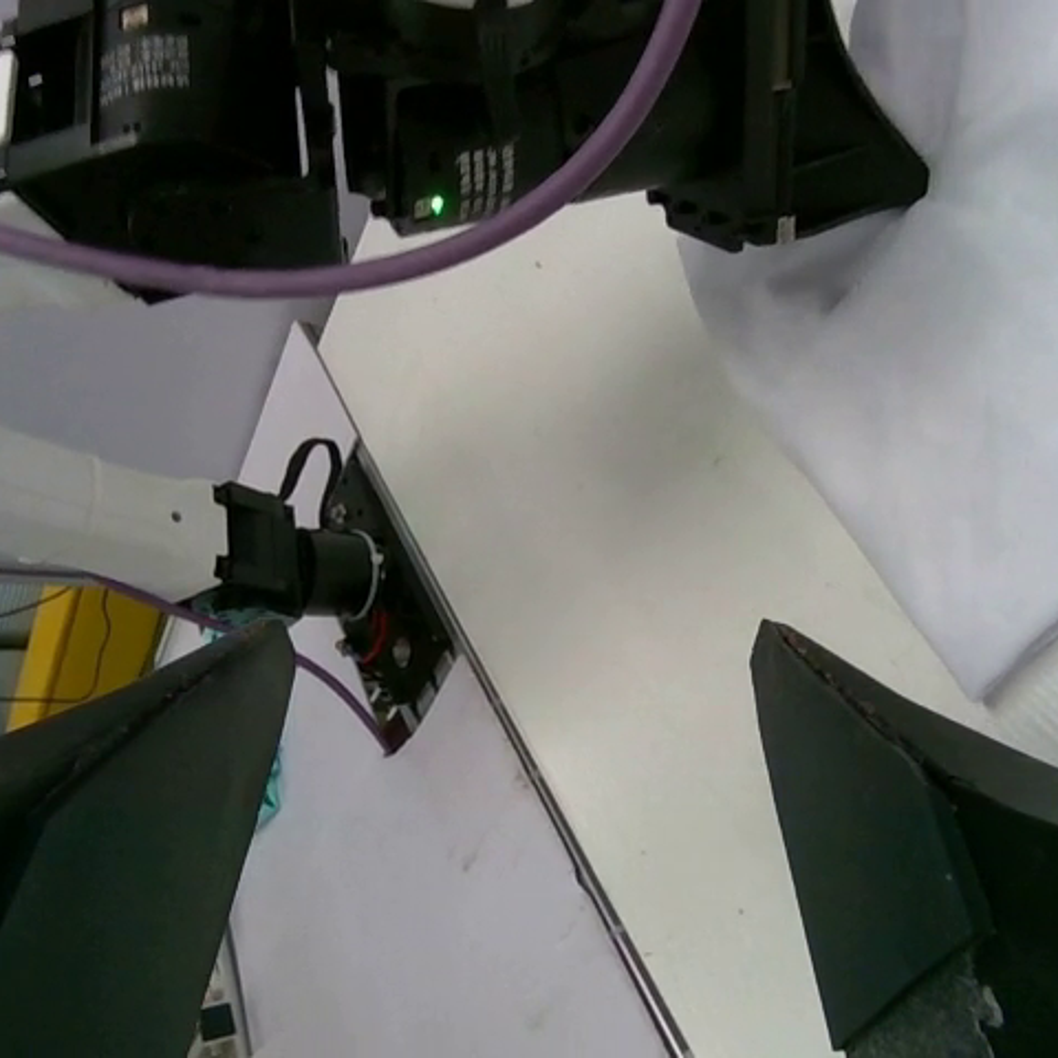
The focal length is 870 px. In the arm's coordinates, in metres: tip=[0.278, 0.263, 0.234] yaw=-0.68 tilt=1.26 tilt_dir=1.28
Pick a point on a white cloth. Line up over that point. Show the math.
White cloth: at (1010, 373)
Spot straight below the gripper: (1040, 674)
Offset right in the image ~ 0.001 m
Offset up in the image ~ 0.106 m
Image right, in the arm's axes = (cos(yaw), sin(yaw)) = (cos(-0.68), sin(-0.68)) = (0.778, -0.629)
Image up, in the arm's axes = (-sin(yaw), cos(yaw)) = (0.629, 0.778)
Move = offset right * image right + offset up * image up = 0.001 * (0.778, -0.629) + 0.106 * (0.629, 0.778) = (0.067, 0.082) m
Target = tip + move = (0.278, 0.263) + (0.067, 0.082) = (0.345, 0.345) m
Distance to move = sqrt(0.067**2 + 0.082**2) = 0.106 m
Lined up already (within 0.02 m)? 0.106 >= 0.02, so no
